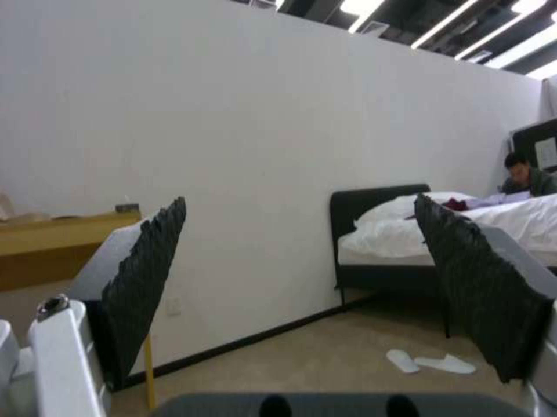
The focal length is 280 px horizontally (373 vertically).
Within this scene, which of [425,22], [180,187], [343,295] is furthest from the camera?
[425,22]

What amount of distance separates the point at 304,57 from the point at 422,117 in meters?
1.492

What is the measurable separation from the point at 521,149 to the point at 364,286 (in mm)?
3096

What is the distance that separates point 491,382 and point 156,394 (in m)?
1.661

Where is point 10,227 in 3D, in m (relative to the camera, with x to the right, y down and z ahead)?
(-1.244, 0.065, 1.304)

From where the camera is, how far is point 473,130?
3493mm

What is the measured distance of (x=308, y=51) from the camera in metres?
2.547

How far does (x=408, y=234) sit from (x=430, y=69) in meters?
2.163

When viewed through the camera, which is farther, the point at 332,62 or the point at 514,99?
the point at 514,99

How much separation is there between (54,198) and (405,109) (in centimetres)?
309.0

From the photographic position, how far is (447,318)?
1670 mm

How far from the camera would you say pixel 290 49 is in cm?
246.9

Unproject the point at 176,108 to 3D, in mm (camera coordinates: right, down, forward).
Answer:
(-729, -539, 2011)

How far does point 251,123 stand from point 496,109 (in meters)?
3.479

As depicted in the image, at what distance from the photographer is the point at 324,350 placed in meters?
1.806

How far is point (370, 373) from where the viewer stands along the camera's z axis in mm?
1430

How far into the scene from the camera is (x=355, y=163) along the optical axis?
8.738 ft

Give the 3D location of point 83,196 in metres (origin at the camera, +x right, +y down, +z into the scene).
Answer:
(-1.206, -0.061, 1.731)

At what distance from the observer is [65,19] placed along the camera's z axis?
5.800 feet

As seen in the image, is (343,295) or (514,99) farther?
(514,99)

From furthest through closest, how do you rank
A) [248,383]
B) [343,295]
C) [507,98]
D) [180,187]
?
[507,98] → [343,295] → [180,187] → [248,383]

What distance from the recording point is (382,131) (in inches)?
111.61

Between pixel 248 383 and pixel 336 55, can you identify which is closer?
pixel 248 383
